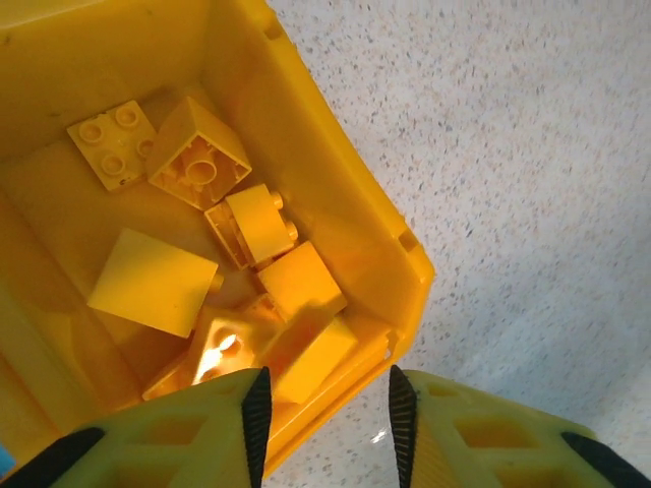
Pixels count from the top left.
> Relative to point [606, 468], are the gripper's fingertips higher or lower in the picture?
Higher.
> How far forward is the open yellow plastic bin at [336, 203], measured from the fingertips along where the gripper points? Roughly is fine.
Around 3in.
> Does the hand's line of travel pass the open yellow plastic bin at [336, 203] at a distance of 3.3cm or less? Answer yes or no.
Yes.
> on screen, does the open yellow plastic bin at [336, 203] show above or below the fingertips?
Above.
